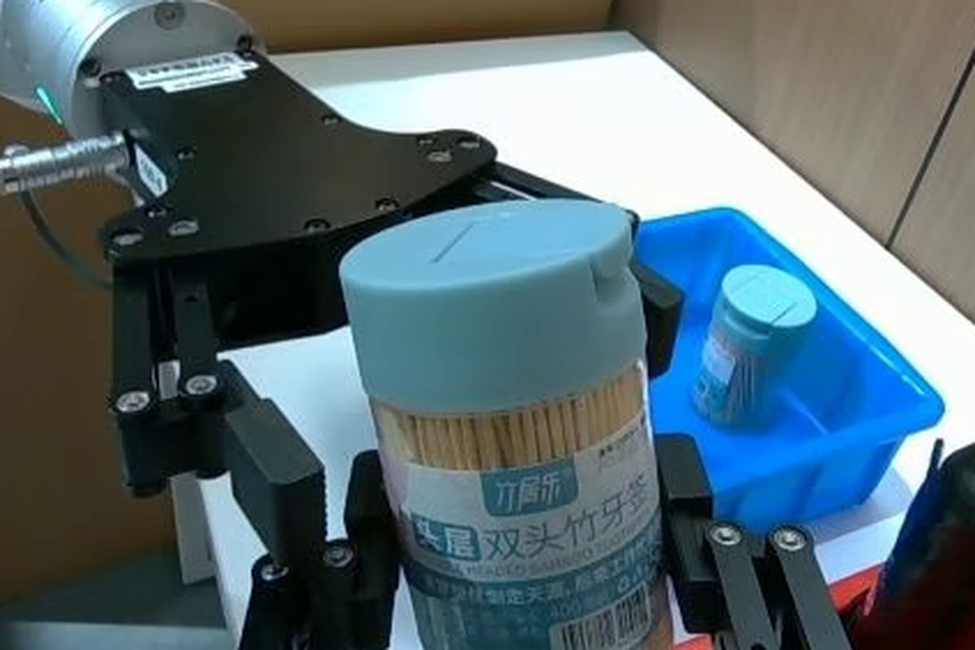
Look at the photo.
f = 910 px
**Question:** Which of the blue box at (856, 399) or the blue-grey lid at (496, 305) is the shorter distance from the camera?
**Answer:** The blue-grey lid is closer.

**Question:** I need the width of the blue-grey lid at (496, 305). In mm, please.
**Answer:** Maybe 43 mm.

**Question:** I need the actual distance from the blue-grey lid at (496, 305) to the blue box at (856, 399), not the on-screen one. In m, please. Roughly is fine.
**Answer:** Around 0.41 m, point to point.

